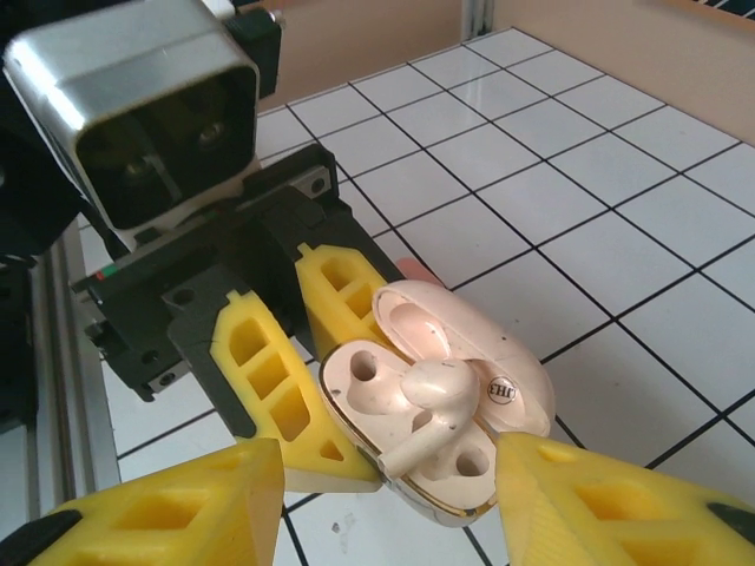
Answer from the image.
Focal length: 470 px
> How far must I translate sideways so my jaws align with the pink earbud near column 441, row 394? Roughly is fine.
12 mm to the right.
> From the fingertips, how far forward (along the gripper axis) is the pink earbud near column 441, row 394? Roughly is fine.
13 mm.
